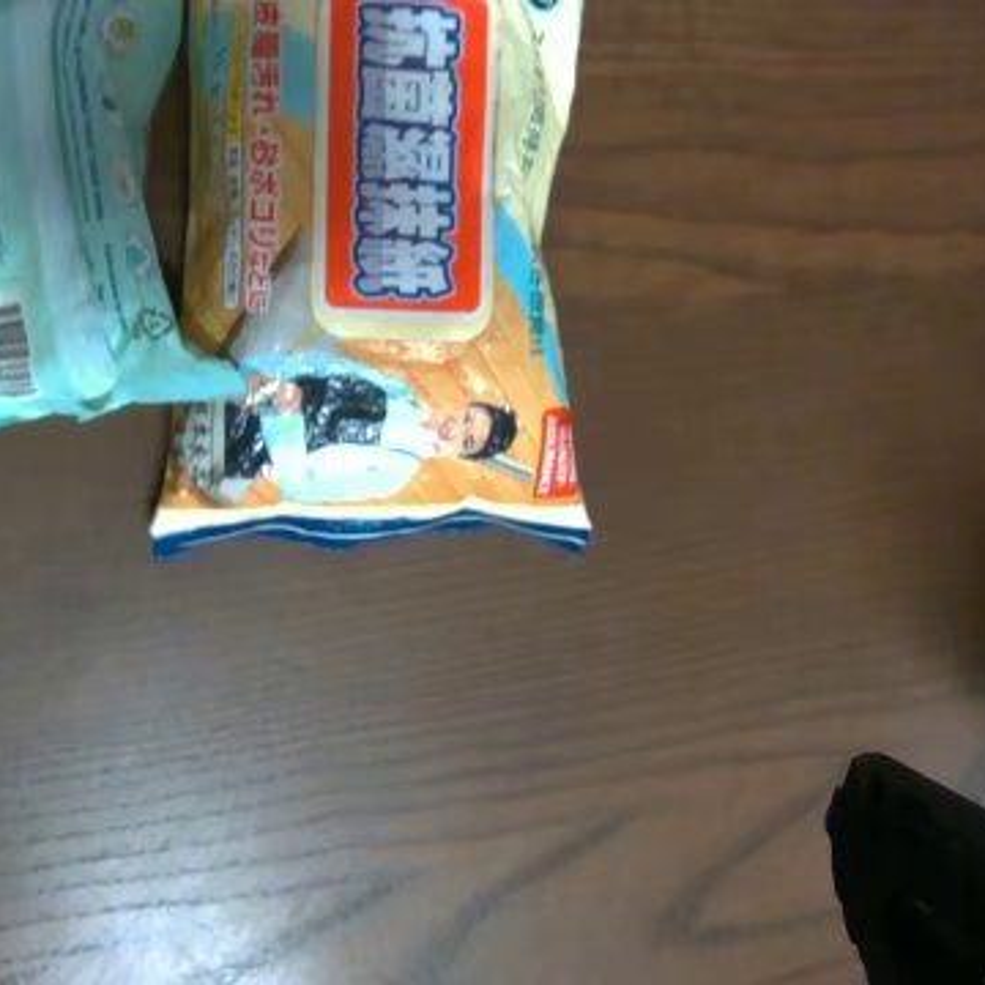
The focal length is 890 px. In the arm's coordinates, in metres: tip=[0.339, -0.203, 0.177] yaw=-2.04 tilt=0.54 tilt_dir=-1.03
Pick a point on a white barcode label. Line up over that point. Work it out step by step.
White barcode label: at (9, 337)
Going straight down, the gripper lands at: (209, 598)
Gap right in the image ≈ -0.055 m
Gap up in the image ≈ 0.072 m
Image right, in the arm's axes = (cos(yaw), sin(yaw)) = (cos(-2.04), sin(-2.04)) = (-0.452, -0.892)
Image up, in the arm's axes = (-sin(yaw), cos(yaw)) = (0.892, -0.452)
Move = gap right × image right + gap up × image up = -0.055 × (-0.452, -0.892) + 0.072 × (0.892, -0.452) = (0.089, 0.017) m
Goal = tip + move = (0.339, -0.203) + (0.089, 0.017) = (0.428, -0.186) m
Length of the move = √(0.089² + 0.017²) = 0.091 m
Lined up before moving (within 0.02 m)? 0.091 ≥ 0.02, so no
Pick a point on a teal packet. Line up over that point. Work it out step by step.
Teal packet: at (39, 72)
Going straight down, the gripper lands at: (209, 598)
Gap right in the image ≈ -0.047 m
Gap up in the image ≈ 0.134 m
Image right, in the arm's axes = (cos(yaw), sin(yaw)) = (cos(-2.04), sin(-2.04)) = (-0.452, -0.892)
Image up, in the arm's axes = (-sin(yaw), cos(yaw)) = (0.892, -0.452)
Move = gap right × image right + gap up × image up = -0.047 × (-0.452, -0.892) + 0.134 × (0.892, -0.452) = (0.141, -0.019) m
Goal = tip + move = (0.339, -0.203) + (0.141, -0.019) = (0.480, -0.222) m
Length of the move = √(0.141² + (-0.019)²) = 0.142 m
Lined up before moving (within 0.02 m)? 0.142 ≥ 0.02, so no
